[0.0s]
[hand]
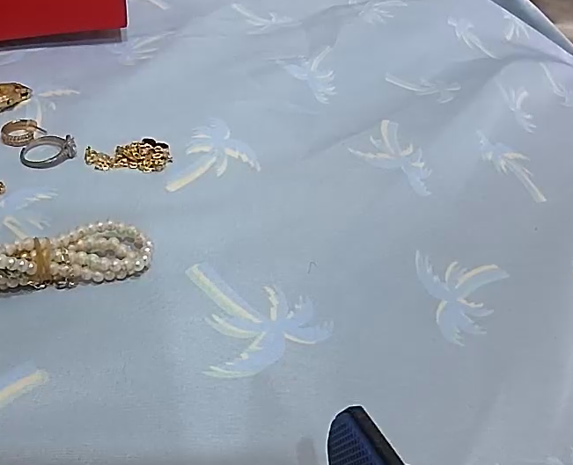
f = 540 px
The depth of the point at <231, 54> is 31.8 cm.
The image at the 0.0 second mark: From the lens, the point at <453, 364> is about 17.8 cm away.
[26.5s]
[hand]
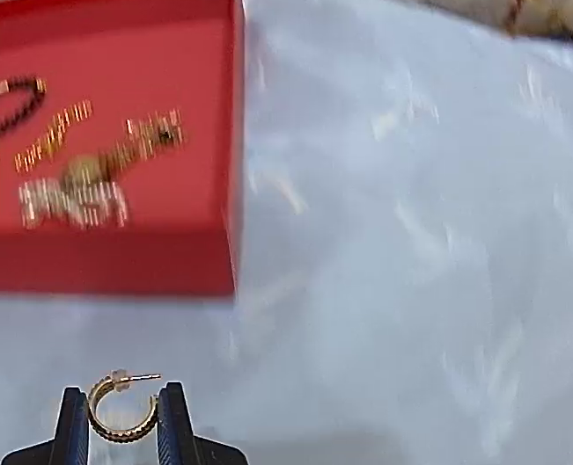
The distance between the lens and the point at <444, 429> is 19.0 cm.
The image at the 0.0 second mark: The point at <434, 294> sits 20.2 cm from the camera.
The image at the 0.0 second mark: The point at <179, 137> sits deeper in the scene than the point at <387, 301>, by 5.1 cm.
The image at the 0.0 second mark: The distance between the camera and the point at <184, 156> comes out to 23.5 cm.
